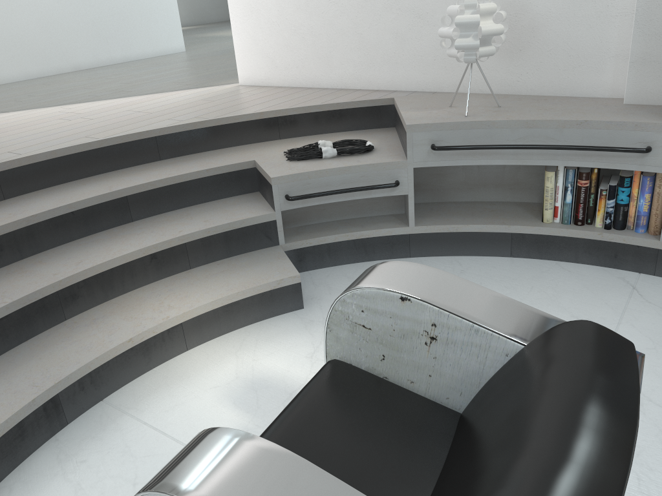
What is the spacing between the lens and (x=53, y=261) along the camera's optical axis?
2.41m

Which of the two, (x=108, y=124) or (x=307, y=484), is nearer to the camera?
(x=307, y=484)

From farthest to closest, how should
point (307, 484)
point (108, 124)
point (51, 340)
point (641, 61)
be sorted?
point (108, 124) > point (641, 61) > point (51, 340) > point (307, 484)

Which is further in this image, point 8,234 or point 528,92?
point 528,92

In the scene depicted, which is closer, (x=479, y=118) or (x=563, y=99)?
(x=479, y=118)

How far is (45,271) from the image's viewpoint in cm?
233

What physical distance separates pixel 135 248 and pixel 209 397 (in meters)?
0.78

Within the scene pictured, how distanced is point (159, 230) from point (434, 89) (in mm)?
1786

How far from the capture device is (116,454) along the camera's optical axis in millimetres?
1830

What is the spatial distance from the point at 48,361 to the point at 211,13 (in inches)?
529

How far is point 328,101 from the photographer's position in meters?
3.38

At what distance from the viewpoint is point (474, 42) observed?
2590 mm

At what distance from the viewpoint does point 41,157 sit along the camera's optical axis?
2754 mm

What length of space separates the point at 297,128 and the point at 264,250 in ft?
2.95

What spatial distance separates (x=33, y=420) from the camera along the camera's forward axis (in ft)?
6.10

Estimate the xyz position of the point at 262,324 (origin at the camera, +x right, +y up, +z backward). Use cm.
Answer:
(-29, -40, -247)

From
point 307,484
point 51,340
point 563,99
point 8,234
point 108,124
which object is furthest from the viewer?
point 108,124

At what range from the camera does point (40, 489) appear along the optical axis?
1.72 m

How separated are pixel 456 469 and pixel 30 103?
4297 millimetres

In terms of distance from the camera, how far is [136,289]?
98.1 inches

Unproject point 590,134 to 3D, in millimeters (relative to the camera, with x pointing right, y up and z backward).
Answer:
(1132, 423, -2500)

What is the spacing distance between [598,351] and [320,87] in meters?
3.12

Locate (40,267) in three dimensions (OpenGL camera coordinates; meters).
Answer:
(-1.20, -0.15, -2.36)
